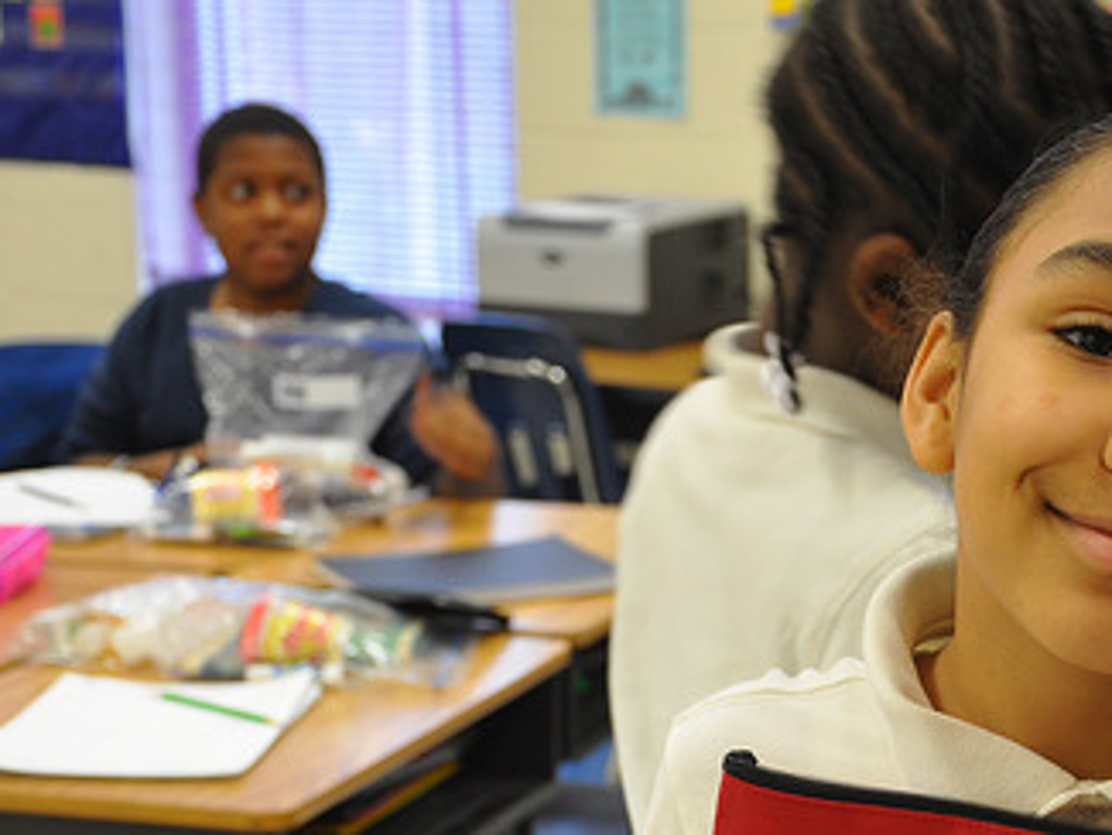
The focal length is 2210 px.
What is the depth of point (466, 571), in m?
2.524
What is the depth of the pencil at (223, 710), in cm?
203.0
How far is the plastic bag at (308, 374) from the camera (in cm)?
293.6
